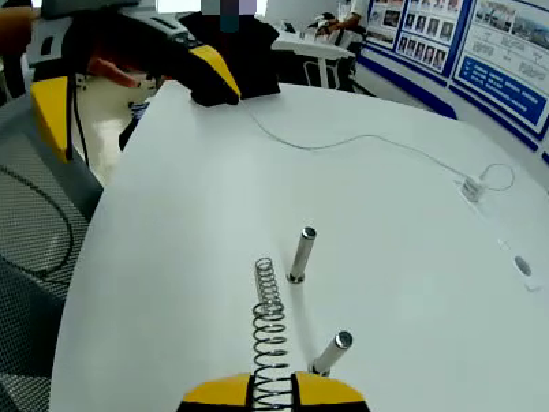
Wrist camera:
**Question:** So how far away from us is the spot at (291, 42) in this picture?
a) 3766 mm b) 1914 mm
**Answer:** b

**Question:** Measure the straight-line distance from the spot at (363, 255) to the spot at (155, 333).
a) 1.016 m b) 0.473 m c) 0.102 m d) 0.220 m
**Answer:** d

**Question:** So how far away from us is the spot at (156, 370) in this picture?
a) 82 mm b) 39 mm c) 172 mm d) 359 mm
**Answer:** c

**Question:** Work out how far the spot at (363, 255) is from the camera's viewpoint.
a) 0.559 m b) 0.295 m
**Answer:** b

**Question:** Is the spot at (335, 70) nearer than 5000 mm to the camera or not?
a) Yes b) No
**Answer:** a

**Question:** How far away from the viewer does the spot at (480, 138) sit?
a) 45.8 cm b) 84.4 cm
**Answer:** b

